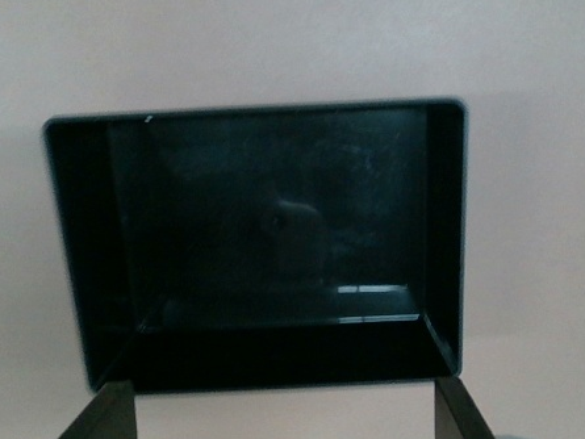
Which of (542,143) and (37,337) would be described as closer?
(542,143)

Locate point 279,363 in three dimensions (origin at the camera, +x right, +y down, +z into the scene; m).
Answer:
(-0.012, 0.133, 0.478)

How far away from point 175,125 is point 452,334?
32.0 centimetres

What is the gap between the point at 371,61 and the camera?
0.458 meters

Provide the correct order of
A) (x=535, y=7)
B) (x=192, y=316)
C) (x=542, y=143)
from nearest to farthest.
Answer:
(x=535, y=7) < (x=542, y=143) < (x=192, y=316)

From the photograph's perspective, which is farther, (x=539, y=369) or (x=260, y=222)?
(x=539, y=369)

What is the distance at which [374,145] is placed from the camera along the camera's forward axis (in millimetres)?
473

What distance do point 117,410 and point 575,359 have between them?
53.6 centimetres

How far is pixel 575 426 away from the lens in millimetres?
556

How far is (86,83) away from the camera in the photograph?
0.474 metres

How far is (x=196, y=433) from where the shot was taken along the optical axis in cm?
57.6

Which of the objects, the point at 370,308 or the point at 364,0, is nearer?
the point at 364,0

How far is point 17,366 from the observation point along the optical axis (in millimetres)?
561

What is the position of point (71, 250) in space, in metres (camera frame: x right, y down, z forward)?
(-0.183, 0.025, 0.431)

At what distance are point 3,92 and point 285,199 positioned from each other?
0.281 m

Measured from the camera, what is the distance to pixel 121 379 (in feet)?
1.542

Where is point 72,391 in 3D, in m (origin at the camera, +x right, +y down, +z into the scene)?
(-0.237, 0.185, 0.567)

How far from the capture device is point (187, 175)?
48.8cm

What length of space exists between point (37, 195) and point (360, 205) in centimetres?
31.5

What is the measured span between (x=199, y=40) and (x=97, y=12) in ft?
0.305

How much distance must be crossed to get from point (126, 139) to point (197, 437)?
334 millimetres

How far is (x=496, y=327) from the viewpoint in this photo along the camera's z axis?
20.73 inches

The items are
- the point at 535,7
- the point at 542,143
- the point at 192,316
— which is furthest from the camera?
the point at 192,316
